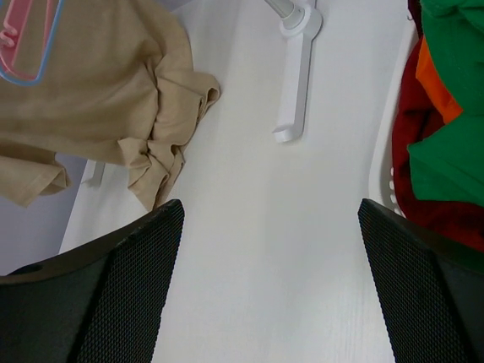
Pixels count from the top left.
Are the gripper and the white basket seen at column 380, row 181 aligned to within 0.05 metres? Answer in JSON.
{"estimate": false}
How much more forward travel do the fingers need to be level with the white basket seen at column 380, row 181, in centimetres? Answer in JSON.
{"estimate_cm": 7.5}
